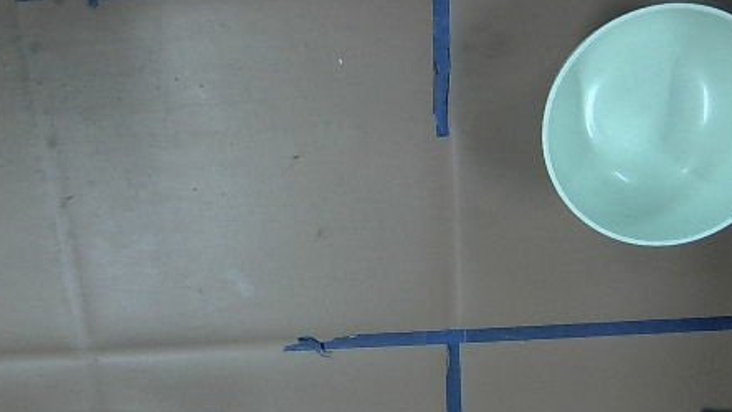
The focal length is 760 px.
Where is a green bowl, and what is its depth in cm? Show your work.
Pixel: (668, 123)
Edge pixels: (666, 4), (666, 245)
Size in pixels = 245 - 4 = 241 px
Physical size ≈ 13.8 cm
Distance = focal length * physical size / size in pixels = 760 * 13.8 / 241 = 43.5 cm
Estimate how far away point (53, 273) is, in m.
0.50
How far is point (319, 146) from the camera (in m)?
0.47
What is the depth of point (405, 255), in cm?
49.3
